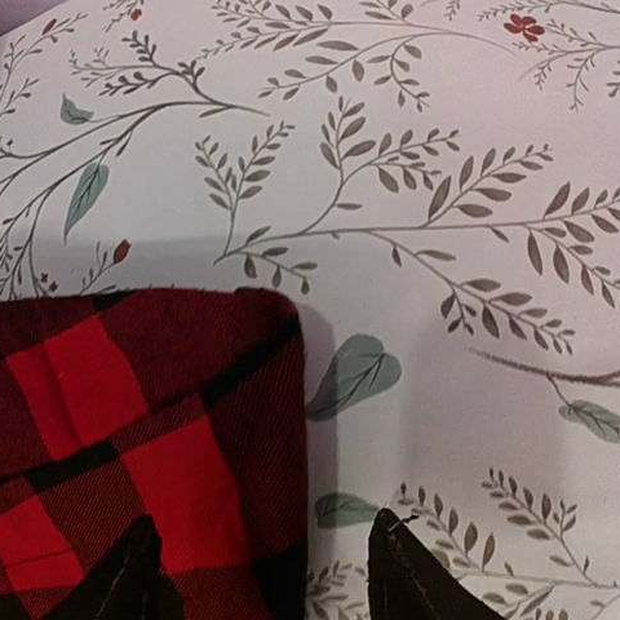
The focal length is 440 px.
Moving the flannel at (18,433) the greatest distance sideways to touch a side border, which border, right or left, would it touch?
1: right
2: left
1
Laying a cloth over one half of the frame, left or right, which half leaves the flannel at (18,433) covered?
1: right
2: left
2
